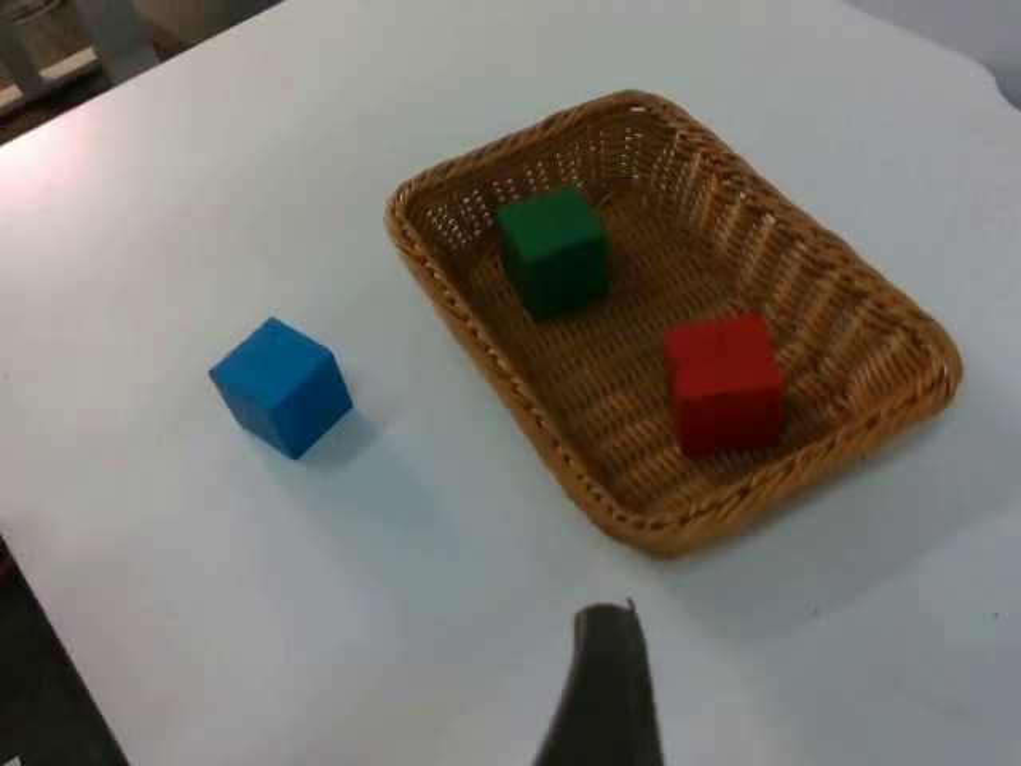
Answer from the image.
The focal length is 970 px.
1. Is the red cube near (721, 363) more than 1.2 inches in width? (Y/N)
Y
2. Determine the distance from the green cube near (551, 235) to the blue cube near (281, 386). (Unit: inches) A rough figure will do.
7 inches
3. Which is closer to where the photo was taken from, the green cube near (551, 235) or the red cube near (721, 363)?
the red cube
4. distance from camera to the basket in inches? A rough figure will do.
23 inches
